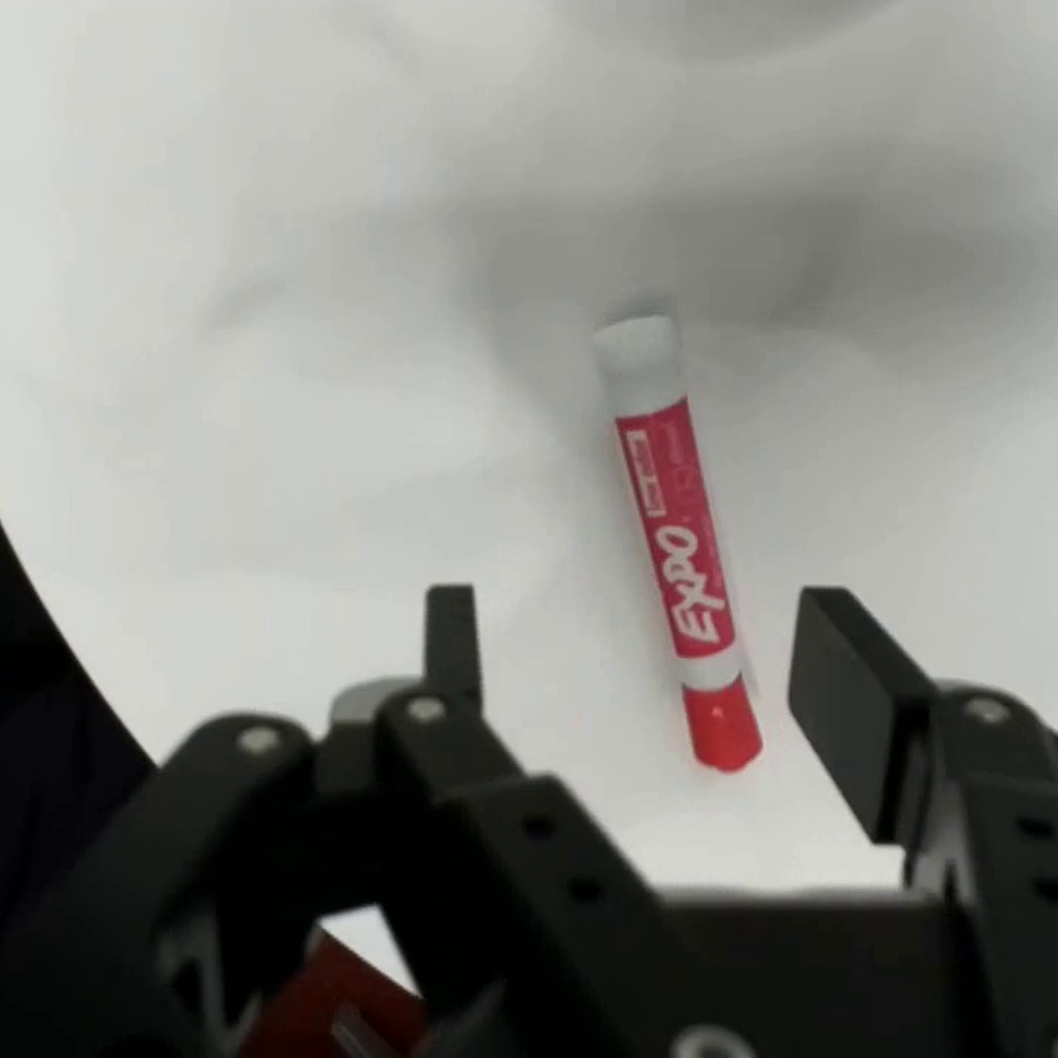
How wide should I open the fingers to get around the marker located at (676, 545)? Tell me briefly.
About 0.7 in across.
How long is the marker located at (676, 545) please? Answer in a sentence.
I'd put the marker located at (676, 545) at 5.3 in.
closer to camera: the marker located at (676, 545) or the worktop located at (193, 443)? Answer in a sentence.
The marker is closer to the camera.
